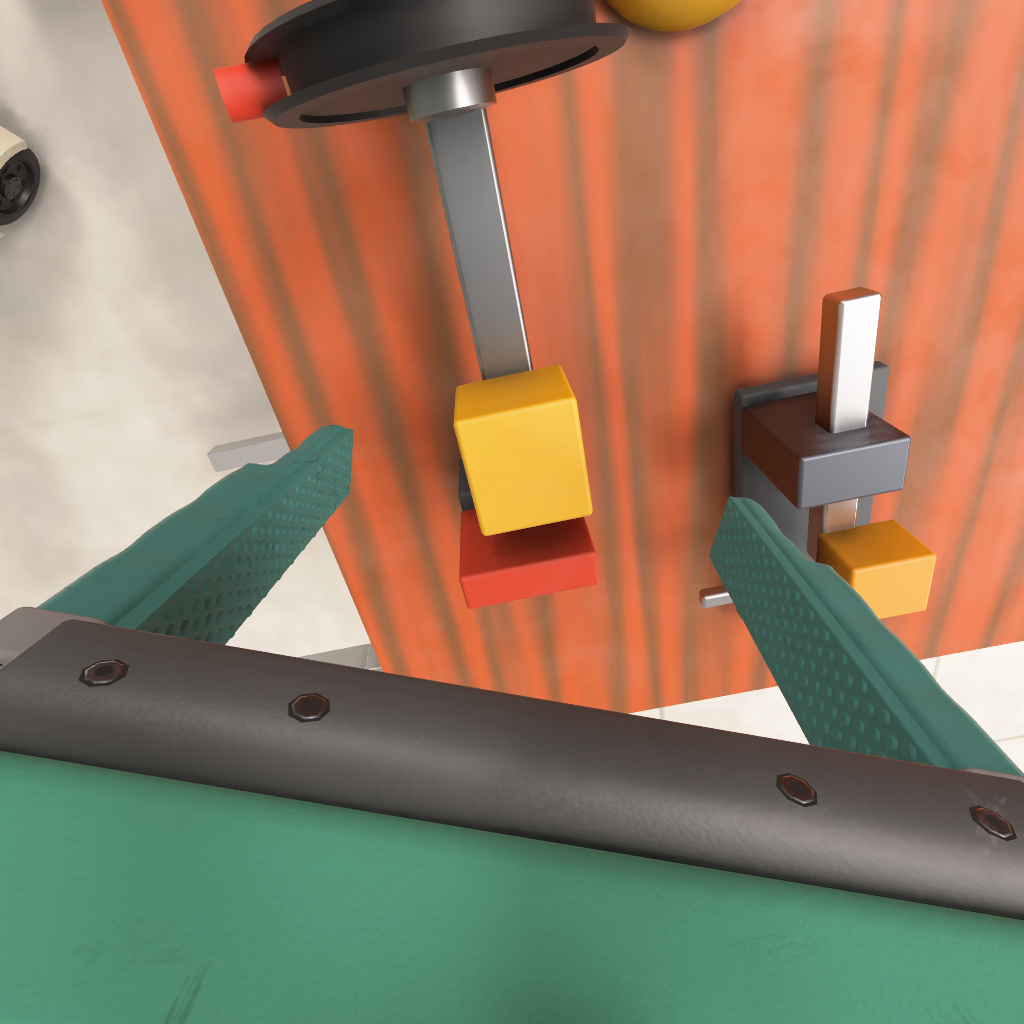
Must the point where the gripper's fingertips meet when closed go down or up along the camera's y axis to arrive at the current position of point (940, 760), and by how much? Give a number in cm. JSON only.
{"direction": "down", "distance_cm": 4.7}

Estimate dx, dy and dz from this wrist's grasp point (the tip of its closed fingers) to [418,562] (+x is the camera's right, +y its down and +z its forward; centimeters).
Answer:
(-6.8, 3.8, 17.6)

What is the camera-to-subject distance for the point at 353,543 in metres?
0.374

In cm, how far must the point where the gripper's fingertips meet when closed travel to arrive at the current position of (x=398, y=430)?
15.4

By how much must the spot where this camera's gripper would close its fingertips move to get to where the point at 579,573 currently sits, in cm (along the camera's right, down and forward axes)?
(2.1, 3.3, 5.0)

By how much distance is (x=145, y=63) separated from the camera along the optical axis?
251 millimetres

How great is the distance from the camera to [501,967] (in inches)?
1.88

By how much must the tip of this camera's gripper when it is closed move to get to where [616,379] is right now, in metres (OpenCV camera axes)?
(0.049, -0.067, 0.123)

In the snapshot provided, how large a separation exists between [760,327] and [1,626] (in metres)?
0.334

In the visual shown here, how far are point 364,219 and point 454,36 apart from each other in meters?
0.167

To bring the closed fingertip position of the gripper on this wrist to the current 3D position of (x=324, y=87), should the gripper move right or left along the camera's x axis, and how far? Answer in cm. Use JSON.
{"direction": "left", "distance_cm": 5.0}

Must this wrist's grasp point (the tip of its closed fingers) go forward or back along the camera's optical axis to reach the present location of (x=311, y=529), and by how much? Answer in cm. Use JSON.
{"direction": "back", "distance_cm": 3.6}

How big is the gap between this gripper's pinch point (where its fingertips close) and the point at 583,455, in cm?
2.8

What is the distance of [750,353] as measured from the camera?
329mm

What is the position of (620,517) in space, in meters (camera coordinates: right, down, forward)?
(0.068, 0.003, 0.376)

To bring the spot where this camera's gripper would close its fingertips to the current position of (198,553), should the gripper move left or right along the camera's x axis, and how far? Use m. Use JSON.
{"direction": "left", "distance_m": 0.069}

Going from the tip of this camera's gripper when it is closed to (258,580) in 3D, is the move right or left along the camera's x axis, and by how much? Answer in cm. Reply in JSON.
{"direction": "left", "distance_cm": 6.7}

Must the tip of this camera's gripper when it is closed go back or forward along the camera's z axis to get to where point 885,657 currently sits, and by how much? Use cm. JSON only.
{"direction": "back", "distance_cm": 8.5}

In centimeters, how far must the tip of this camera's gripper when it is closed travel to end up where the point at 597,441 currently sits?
15.1

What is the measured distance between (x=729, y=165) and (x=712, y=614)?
0.275 meters
